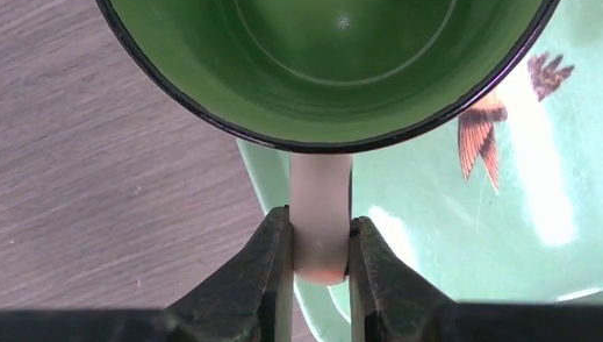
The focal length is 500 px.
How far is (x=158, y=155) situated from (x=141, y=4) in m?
0.126

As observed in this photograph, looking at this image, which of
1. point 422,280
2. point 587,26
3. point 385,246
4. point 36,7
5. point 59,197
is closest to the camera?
point 422,280

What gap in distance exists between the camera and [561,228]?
0.219 m

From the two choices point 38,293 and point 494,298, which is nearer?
point 494,298

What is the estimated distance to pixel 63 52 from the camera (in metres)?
0.229

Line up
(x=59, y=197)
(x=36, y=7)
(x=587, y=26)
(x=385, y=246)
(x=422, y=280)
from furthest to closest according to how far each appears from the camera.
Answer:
(x=59, y=197), (x=36, y=7), (x=587, y=26), (x=385, y=246), (x=422, y=280)

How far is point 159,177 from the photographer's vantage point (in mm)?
239

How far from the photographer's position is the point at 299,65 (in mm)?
169

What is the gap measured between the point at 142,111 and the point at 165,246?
66 millimetres

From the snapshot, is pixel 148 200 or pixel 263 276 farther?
pixel 148 200

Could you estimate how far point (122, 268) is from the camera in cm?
25.4

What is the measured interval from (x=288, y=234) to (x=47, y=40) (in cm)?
16.7

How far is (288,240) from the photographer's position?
0.407 feet

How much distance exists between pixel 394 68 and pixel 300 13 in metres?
0.036

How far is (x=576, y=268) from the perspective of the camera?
8.77 inches

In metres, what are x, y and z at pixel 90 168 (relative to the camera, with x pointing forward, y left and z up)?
(0.242, 0.099, 0.001)

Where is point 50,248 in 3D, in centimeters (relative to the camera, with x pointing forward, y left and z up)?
(25.6, 12.4, -3.8)

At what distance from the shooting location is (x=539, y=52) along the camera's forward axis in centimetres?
20.1

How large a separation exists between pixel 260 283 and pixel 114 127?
168mm

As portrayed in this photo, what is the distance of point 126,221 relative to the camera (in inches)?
9.75

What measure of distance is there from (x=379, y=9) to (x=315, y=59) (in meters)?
0.026

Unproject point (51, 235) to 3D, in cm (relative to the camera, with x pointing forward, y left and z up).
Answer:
(25.4, 12.2, -3.2)
